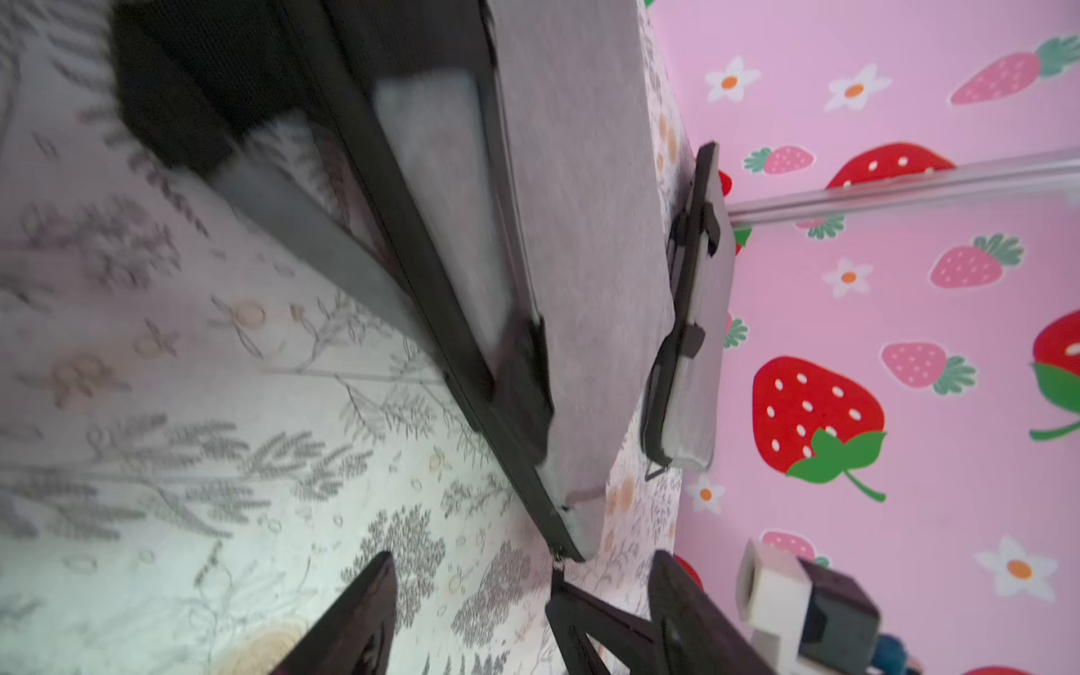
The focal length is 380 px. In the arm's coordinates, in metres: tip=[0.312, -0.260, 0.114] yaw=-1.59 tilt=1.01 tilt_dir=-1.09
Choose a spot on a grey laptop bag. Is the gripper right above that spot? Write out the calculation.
Grey laptop bag: at (585, 234)
Spot straight below the gripper: (325, 474)
Error right in the picture ≈ 0.132 m
Error up in the picture ≈ 0.108 m
Picture right, in the arm's axes = (cos(yaw), sin(yaw)) = (cos(-1.59), sin(-1.59)) = (-0.019, -1.000)
Picture up, in the arm's axes = (-sin(yaw), cos(yaw)) = (1.000, -0.019)
Move = error right * picture right + error up * picture up = 0.132 * (-0.019, -1.000) + 0.108 * (1.000, -0.019) = (0.105, -0.134) m
New position = tip + move = (0.312, -0.260) + (0.105, -0.134) = (0.417, -0.394) m
Distance to move = sqrt(0.105^2 + (-0.134)^2) = 0.170 m
Lined up (within 0.02 m)? 0.170 >= 0.02, so no
